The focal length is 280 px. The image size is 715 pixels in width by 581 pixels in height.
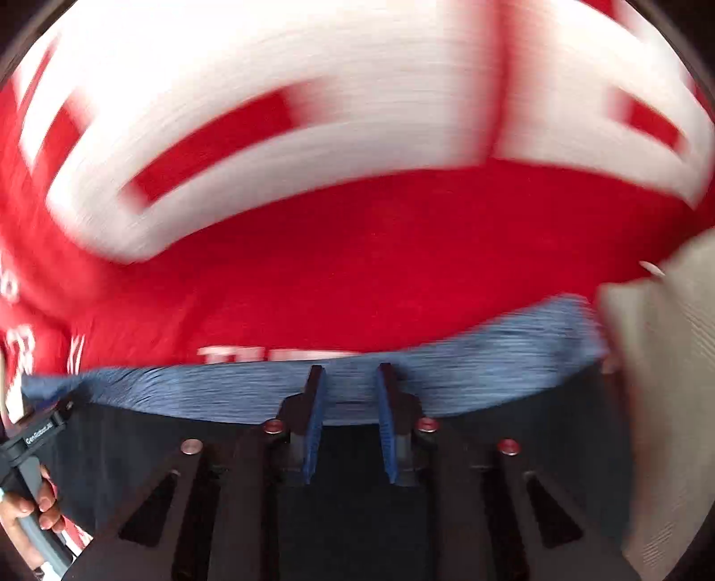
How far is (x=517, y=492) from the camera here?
4.7cm

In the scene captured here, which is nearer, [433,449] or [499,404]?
[433,449]

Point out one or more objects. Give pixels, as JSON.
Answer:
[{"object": "beige-grey fabric", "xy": [661, 357]}]

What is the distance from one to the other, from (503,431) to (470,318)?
2.37 inches

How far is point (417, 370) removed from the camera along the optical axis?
0.400 ft

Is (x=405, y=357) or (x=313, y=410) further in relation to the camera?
(x=405, y=357)

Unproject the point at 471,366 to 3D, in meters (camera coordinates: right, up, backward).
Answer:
(0.056, -0.030, -0.118)

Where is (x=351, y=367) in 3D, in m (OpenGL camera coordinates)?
(-0.001, -0.030, -0.128)

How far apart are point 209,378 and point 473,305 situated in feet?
0.500

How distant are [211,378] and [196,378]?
0.038ft

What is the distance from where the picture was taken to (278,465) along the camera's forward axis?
2.63 inches

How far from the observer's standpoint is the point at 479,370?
0.118m

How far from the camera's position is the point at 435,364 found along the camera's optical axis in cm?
12.1

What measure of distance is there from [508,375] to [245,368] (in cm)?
13.7

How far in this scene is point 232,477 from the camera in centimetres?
5.3

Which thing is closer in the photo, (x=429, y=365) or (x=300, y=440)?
(x=300, y=440)

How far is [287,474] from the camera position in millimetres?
66

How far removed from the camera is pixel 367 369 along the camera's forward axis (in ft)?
0.413
